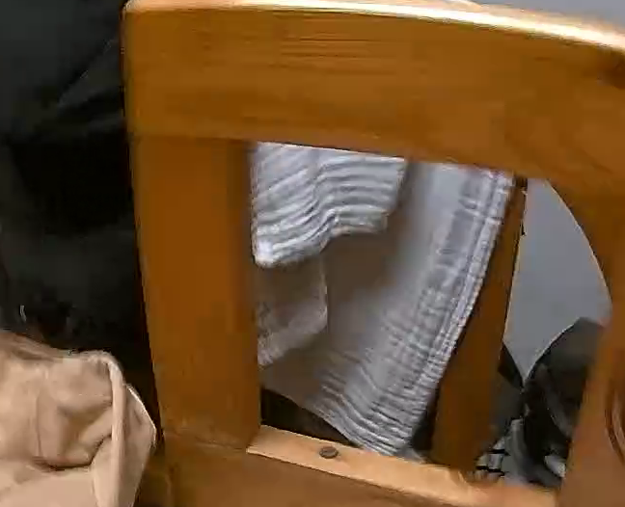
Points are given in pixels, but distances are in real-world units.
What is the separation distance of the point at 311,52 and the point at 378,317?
0.527 m

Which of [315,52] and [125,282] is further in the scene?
[125,282]

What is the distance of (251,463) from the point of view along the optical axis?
328 mm

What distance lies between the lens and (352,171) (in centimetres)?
66.7

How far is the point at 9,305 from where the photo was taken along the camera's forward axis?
68.0 cm

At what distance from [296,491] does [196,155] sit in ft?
0.527

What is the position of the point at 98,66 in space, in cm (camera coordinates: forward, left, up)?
(56.8, 17.6, 16.0)

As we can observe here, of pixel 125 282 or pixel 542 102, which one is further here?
pixel 125 282

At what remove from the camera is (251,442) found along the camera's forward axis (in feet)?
1.083

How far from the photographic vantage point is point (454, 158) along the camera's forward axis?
244 millimetres

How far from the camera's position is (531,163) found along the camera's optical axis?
0.768ft

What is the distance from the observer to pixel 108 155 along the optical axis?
0.598 m

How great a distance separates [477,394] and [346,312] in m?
0.170

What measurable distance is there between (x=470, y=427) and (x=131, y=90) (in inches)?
24.29

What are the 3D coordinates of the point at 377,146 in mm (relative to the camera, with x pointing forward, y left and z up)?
(252, -22, 38)

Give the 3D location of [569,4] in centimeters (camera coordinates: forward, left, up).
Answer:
(166.1, -62.0, 65.5)

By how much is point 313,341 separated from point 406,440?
151 millimetres

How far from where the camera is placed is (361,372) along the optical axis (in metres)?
0.778

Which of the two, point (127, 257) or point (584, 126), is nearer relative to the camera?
point (584, 126)

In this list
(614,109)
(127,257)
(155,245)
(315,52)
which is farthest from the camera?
(127,257)

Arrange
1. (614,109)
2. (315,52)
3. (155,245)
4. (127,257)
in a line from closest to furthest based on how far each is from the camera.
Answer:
(614,109) → (315,52) → (155,245) → (127,257)

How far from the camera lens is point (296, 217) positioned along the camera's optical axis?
68.4 centimetres

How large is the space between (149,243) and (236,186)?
0.155 feet
